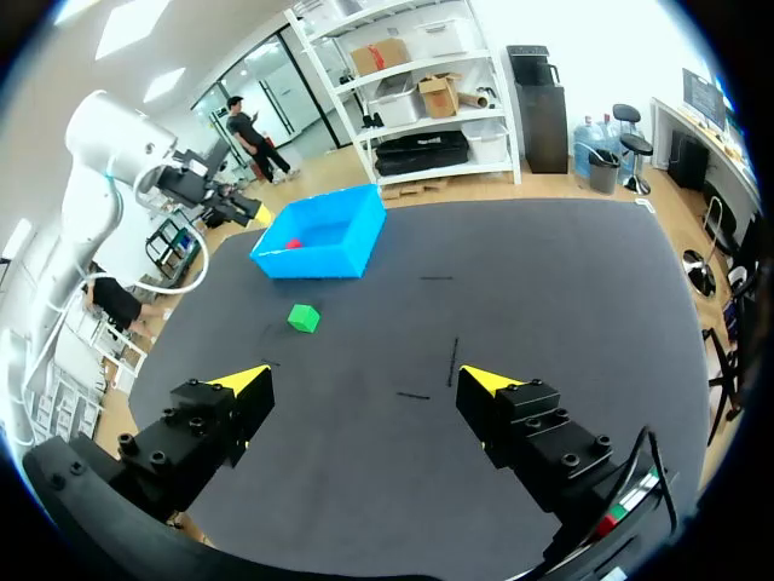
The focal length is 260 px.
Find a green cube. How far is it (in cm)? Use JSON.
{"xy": [305, 320], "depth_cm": 35.1}
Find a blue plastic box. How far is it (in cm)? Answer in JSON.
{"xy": [336, 224], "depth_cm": 53.1}
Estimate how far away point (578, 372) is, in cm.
19.0
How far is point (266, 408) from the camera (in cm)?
9.7
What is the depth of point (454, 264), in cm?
35.0
